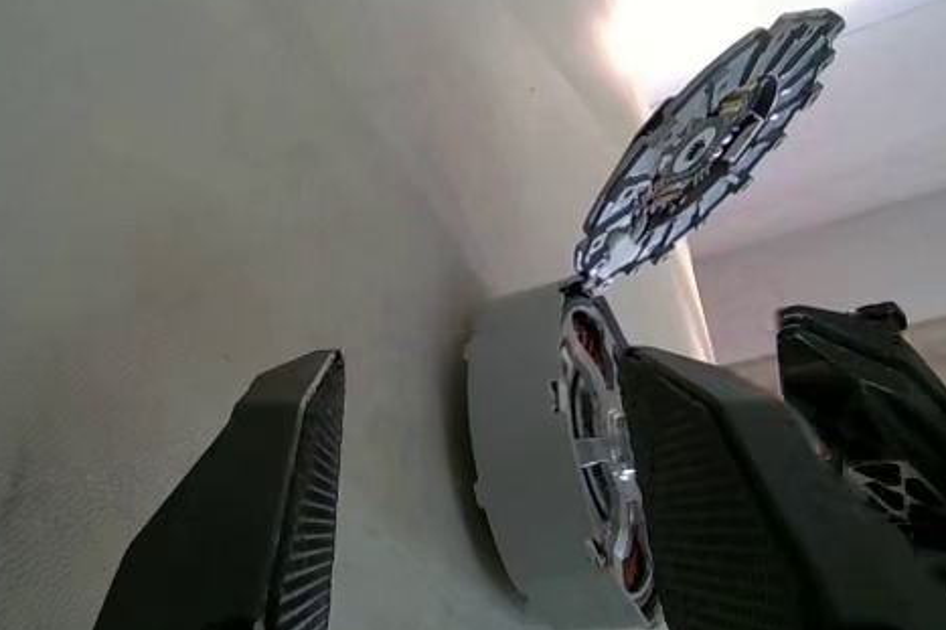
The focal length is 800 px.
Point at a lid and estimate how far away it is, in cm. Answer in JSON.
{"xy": [693, 154], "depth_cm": 21.8}
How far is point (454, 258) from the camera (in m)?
0.227
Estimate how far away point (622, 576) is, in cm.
19.2
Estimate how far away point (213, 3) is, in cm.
15.8
